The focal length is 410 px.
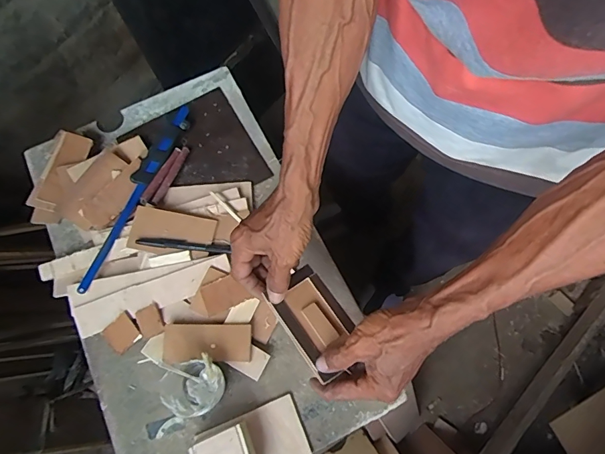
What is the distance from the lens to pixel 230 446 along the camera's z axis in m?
0.455

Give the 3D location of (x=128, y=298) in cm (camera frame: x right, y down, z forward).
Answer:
(-23.0, 9.4, 54.4)

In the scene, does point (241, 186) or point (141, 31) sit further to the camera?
point (141, 31)

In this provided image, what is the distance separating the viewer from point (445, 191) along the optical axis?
0.531m

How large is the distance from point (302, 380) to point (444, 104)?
36.1 centimetres

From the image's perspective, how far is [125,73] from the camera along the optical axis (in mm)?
1215

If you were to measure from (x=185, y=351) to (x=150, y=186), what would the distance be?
235 millimetres

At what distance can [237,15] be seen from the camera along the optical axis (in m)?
0.967

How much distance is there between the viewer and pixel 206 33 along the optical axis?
3.026 feet

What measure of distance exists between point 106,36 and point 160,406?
0.998 metres

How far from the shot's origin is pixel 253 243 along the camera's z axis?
0.405 m

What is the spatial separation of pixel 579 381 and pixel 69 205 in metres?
1.171

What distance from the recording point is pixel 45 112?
42.44 inches

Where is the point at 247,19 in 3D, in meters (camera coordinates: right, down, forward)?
(-0.134, -0.503, 1.000)

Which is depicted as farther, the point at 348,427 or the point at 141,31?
the point at 141,31

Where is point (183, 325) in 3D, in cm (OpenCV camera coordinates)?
(-15.2, 12.6, 52.7)

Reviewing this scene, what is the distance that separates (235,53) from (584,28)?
0.950 meters

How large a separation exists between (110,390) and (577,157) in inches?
23.25

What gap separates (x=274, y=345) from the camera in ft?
1.753

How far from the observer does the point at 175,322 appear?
0.534 m

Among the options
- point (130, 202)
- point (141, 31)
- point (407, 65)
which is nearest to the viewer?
point (407, 65)

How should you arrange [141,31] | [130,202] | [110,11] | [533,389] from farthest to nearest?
[110,11] → [533,389] → [141,31] → [130,202]
